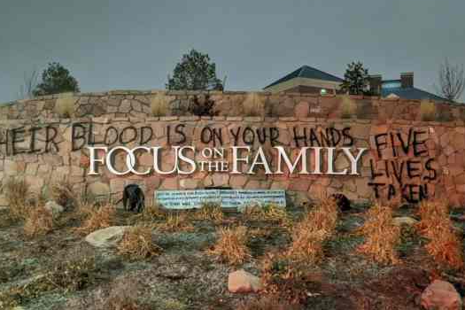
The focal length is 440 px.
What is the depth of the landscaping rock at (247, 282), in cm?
487.9
